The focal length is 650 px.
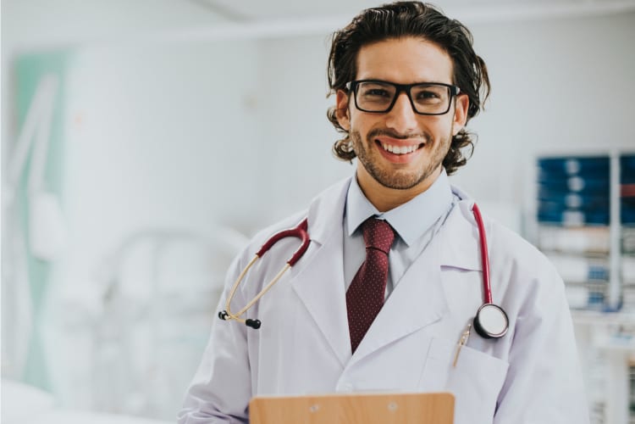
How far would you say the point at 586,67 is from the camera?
150 inches

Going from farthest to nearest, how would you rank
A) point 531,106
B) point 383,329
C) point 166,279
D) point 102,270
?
point 531,106 → point 166,279 → point 102,270 → point 383,329

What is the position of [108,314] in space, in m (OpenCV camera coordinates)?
(-0.76, 0.37, 2.36)

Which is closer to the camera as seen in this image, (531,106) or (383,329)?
(383,329)

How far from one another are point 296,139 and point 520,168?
5.74 ft

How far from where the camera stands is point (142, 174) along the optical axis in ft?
9.05

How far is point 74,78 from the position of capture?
2469mm

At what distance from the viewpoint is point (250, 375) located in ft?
3.57

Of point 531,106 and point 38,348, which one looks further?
point 531,106

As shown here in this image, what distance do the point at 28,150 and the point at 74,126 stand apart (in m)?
0.19

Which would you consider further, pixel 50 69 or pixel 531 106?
pixel 531 106

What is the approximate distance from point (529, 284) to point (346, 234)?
1.03 feet

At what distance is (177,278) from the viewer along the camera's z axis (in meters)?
2.80

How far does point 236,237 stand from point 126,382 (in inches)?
26.1

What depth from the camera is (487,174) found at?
3.99m

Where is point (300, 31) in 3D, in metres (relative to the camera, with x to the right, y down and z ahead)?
(-0.05, -0.56, 2.03)

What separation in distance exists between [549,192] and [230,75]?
175cm

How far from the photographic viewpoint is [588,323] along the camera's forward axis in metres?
2.10

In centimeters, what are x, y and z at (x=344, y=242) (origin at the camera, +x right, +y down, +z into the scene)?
(5, 5, 110)

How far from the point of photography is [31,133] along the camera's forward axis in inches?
96.5

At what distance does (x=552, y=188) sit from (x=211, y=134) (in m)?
1.78

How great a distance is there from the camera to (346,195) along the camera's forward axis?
1152 millimetres

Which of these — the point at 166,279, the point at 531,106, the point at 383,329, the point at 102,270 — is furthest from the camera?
the point at 531,106
